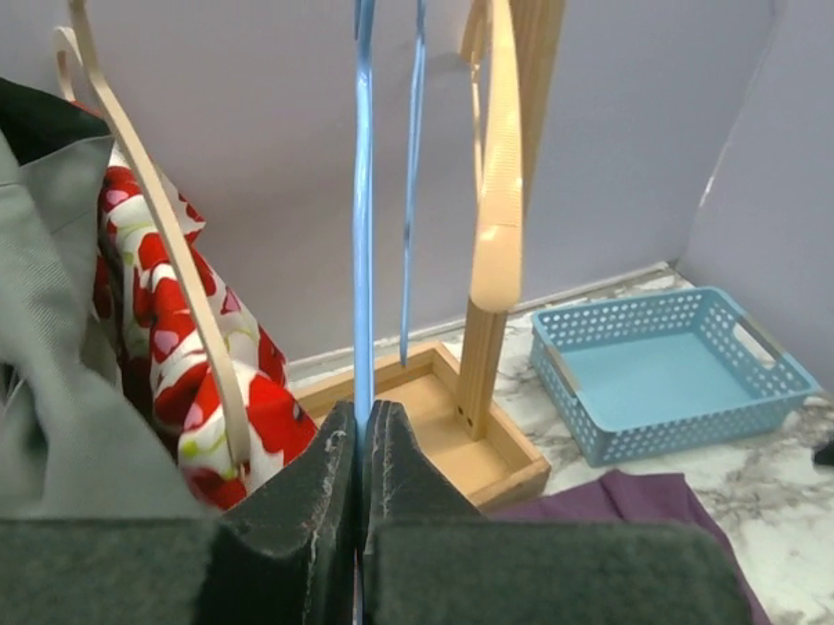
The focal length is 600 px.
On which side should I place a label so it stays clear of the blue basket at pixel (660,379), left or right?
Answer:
Left.
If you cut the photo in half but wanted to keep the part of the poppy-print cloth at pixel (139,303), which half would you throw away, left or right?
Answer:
Right.
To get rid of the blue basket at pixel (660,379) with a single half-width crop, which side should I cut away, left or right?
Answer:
Right.
